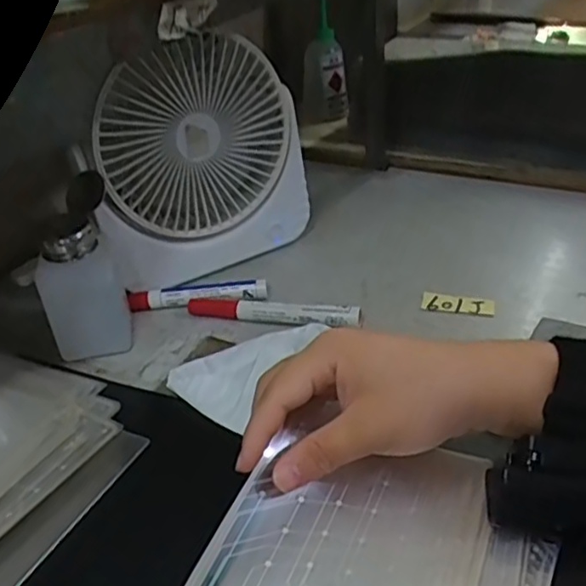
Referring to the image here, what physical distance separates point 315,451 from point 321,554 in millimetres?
52

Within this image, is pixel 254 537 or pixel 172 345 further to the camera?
pixel 172 345

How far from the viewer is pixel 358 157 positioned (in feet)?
2.547

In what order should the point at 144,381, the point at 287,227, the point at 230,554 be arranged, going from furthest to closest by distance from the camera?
1. the point at 287,227
2. the point at 144,381
3. the point at 230,554

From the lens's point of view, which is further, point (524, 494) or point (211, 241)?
point (211, 241)

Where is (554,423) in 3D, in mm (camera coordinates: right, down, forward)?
(131, 65, 322)

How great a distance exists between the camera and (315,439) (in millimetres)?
337

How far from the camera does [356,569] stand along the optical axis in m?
0.320

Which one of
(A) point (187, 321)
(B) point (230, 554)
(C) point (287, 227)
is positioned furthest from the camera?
(C) point (287, 227)

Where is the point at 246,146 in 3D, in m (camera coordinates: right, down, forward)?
(-0.040, -0.125, 0.567)

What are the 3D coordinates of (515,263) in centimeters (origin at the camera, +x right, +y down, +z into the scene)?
(19.5, -2.6, 56.6)

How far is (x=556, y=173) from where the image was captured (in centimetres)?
73.9

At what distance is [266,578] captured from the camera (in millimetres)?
316

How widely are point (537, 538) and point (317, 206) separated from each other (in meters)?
0.404

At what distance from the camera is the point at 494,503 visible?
12.91 inches

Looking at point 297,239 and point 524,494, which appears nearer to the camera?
point 524,494

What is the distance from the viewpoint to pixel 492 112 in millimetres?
738

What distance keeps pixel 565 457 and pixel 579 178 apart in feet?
1.600

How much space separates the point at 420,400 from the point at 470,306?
20.8 centimetres

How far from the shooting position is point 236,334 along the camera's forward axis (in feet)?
1.701

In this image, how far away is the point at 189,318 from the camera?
54.4cm

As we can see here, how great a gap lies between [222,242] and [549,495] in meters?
0.355

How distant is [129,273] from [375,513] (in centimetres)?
30.6
